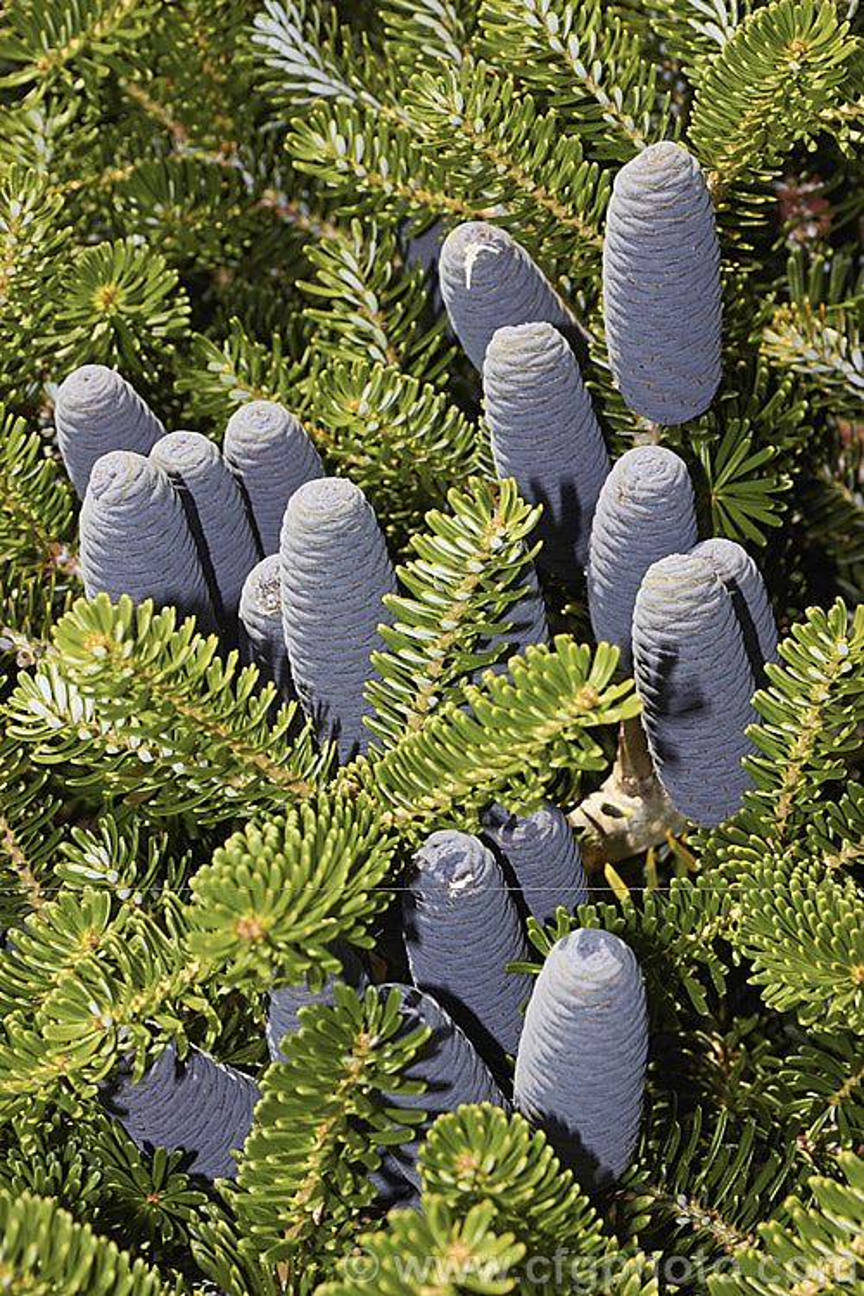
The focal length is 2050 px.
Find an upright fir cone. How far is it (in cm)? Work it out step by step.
Position in the image: (662, 285)
Edge pixels: (659, 144), (666, 420)
Apparent size = √((666 − 659)² + (420 − 144)²) = 276 px
True size ≈ 6.4 cm
Depth = focal length × true size / apparent size = 2050 × 6.4 / 276 = 47.5 cm
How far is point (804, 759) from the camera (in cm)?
46.0
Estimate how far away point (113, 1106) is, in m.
0.452
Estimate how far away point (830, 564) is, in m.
0.599
